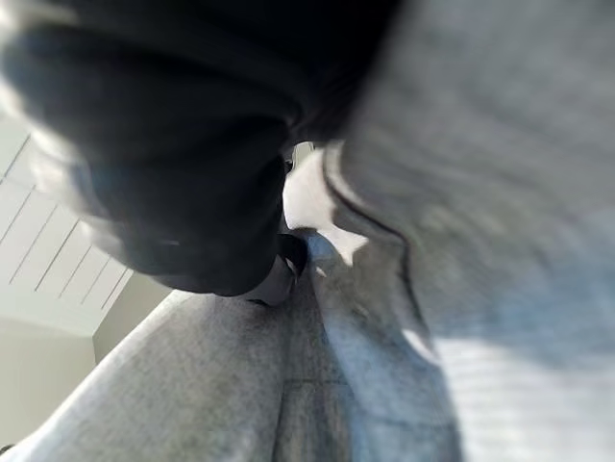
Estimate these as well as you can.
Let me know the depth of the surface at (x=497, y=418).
2.5 in

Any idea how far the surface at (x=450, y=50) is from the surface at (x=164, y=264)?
3.0 in

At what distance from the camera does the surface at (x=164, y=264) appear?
2.5 in

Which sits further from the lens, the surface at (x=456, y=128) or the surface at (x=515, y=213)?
The surface at (x=456, y=128)

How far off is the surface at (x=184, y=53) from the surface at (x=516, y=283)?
3.3 in

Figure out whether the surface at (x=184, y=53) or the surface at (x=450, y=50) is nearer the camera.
The surface at (x=184, y=53)

